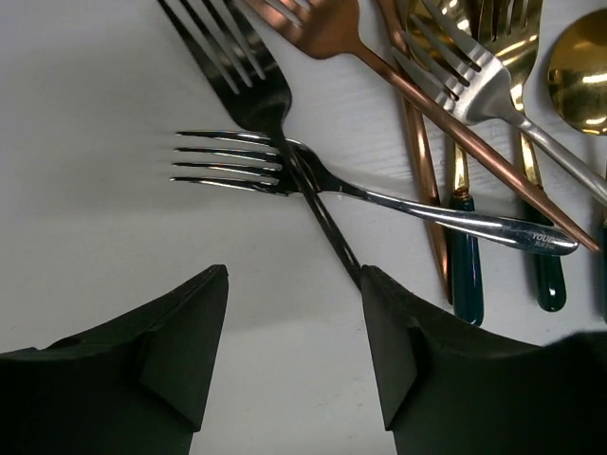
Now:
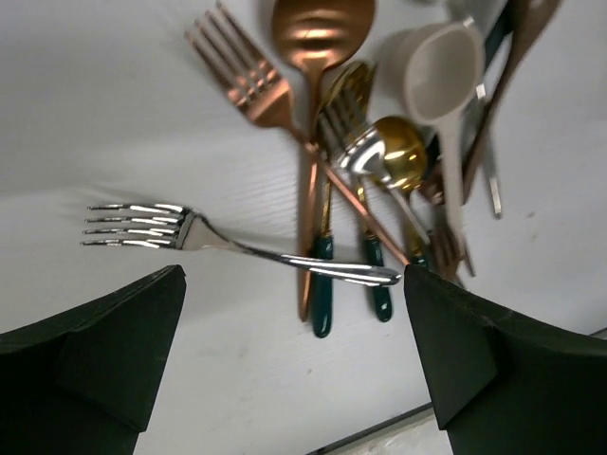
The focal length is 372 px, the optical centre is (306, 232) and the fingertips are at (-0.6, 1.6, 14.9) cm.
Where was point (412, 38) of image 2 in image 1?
out of view
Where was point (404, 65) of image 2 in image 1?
out of view
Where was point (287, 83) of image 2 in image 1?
out of view
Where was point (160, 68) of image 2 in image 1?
out of view
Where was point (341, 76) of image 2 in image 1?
out of view
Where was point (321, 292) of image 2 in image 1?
[464, 265]
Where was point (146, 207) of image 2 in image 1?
[234, 137]
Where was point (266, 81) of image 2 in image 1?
out of view
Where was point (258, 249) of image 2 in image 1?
[376, 195]
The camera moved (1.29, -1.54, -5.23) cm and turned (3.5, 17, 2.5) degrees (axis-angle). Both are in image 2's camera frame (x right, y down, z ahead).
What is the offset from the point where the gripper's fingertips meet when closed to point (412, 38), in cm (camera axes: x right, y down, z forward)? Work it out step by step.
Match in image 1: out of view, so can't triangulate
Estimated depth ≈ 18.9 cm
Right of the camera = (x − centre x) × depth / focal length = (412 − 306) × 18.9 / 372 = 5.4 cm
Down from the camera = (y − centre y) × depth / focal length = (38 − 232) × 18.9 / 372 = -9.9 cm
From the fingertips = (right, down, depth) − fingertips = (5.4, -9.9, 18.9) − (-0.6, 1.6, 14.9) = (6.0, -11.5, 4.0) cm
Is that point where the fingertips would close? no
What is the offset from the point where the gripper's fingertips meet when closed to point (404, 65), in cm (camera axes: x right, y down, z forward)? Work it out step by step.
Match in image 1: out of view, so can't triangulate
Estimated depth ≈ 18.6 cm
Right of the camera = (x − centre x) × depth / focal length = (404 − 306) × 18.6 / 372 = 4.9 cm
Down from the camera = (y − centre y) × depth / focal length = (65 − 232) × 18.6 / 372 = -8.4 cm
From the fingertips = (right, down, depth) − fingertips = (4.9, -8.4, 18.6) − (-0.6, 1.6, 14.9) = (5.5, -10.0, 3.7) cm
Is that point where the fingertips would close? no
